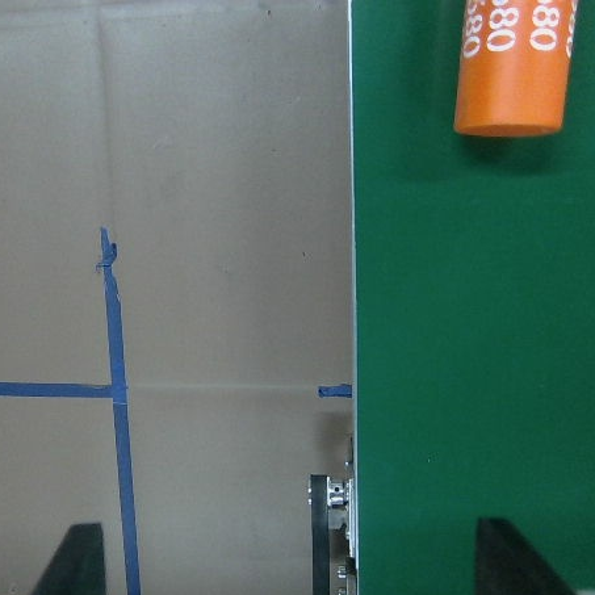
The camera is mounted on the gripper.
Must the end effector translate rightward to align with the orange cylinder?
yes
Along the gripper's forward direction, how far do the fingertips have left to the orange cylinder (m)?
0.114 m
